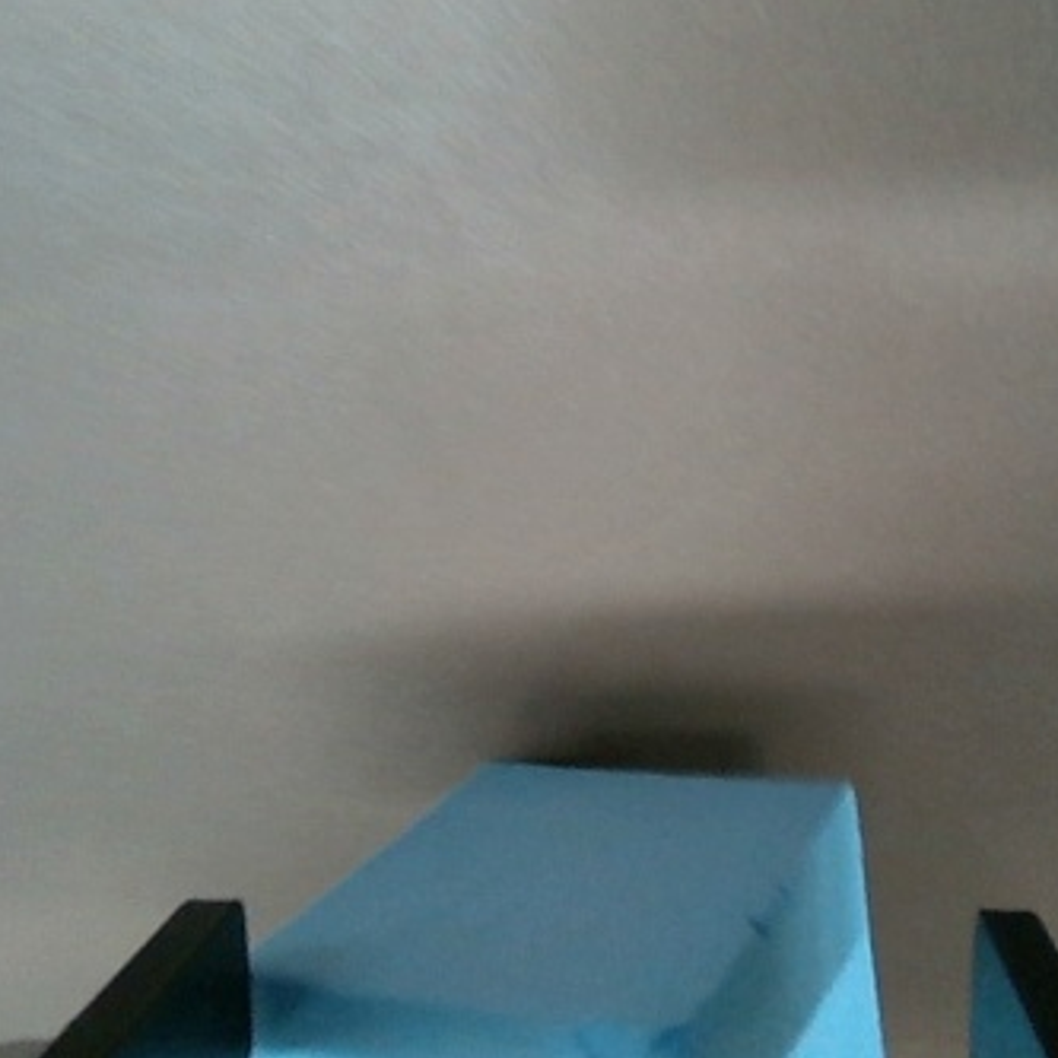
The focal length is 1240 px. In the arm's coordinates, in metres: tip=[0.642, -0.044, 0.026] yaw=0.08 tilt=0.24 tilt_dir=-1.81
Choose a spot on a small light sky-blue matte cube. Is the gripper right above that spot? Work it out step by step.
Small light sky-blue matte cube: pixel (586, 1027)
Spot straight below the gripper: (612, 981)
Error right in the picture ≈ 0.003 m
Error up in the picture ≈ 0.023 m, ignoring height (the point only appears below the landing spot because of the viewpoint)
Picture right, in the arm's axes = (cos(yaw), sin(yaw)) = (cos(0.08), sin(0.08)) = (0.997, 0.080)
Picture up, in the arm's axes = (-sin(yaw), cos(yaw)) = (-0.080, 0.997)
Move = error right × picture right + error up × picture up = 0.003 × (0.997, 0.080) + 0.023 × (-0.080, 0.997) = (0.001, 0.023) m
Target = tip + move = (0.642, -0.044) + (0.001, 0.023) = (0.643, -0.021) m
Length of the move = √(0.001² + 0.023²) = 0.023 m
Lined up (within 0.02 m)? 0.023 ≥ 0.02, so no
